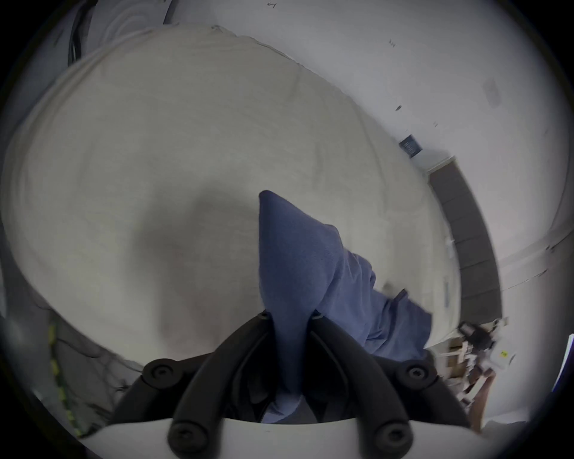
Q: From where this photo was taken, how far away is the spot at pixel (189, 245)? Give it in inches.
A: ~6.1 inches
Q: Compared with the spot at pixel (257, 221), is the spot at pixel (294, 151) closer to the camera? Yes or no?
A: No
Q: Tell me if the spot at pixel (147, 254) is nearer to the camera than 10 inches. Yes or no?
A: Yes
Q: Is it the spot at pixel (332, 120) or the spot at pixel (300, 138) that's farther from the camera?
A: The spot at pixel (332, 120)
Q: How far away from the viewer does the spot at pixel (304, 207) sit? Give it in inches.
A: ~9.5 inches
